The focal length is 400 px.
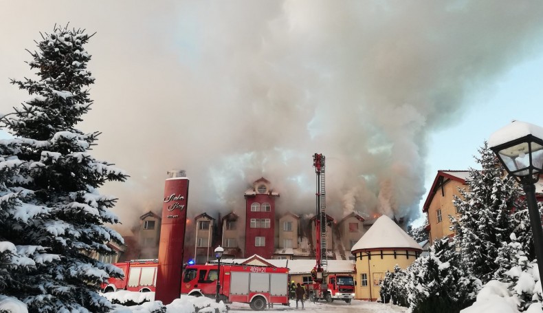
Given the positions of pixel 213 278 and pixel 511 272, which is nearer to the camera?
pixel 511 272

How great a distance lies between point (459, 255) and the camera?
14766 millimetres

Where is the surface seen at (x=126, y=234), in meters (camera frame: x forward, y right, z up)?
(59.94, -21.73, -11.61)

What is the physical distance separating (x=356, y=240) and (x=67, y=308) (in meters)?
56.4

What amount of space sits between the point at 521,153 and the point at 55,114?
968 centimetres

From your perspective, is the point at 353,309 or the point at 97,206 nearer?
the point at 97,206

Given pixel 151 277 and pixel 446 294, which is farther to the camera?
pixel 151 277

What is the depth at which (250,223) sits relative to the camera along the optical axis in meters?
60.6

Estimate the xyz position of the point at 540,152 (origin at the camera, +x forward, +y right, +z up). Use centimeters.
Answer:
(578, 388, 6)

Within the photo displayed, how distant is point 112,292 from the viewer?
23609 millimetres

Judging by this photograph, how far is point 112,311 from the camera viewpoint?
9.92 m

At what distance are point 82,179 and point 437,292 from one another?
1178 cm

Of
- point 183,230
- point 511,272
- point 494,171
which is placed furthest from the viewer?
point 183,230

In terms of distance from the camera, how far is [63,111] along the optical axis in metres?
9.88

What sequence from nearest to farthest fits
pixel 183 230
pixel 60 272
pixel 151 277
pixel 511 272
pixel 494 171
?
pixel 60 272, pixel 511 272, pixel 494 171, pixel 183 230, pixel 151 277

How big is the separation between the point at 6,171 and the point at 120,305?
5.36 meters

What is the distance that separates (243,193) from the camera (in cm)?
6681

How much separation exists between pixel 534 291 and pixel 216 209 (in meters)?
59.5

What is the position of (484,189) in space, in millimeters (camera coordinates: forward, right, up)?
(16047, 8539, -1320)

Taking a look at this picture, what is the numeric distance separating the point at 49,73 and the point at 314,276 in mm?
34945

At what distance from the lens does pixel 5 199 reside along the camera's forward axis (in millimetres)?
6914

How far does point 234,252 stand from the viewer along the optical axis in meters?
59.7

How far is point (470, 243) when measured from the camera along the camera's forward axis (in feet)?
49.9
